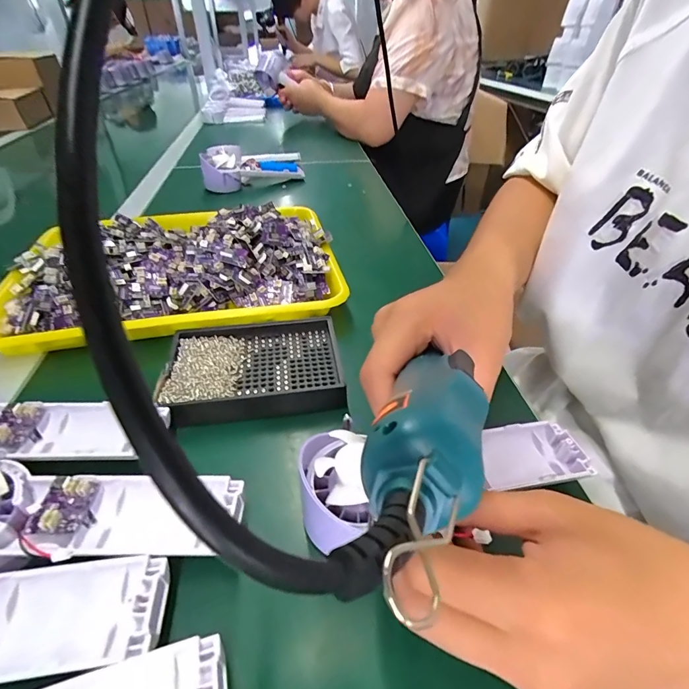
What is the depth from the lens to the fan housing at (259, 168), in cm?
70.6
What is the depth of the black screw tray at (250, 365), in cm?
31.7
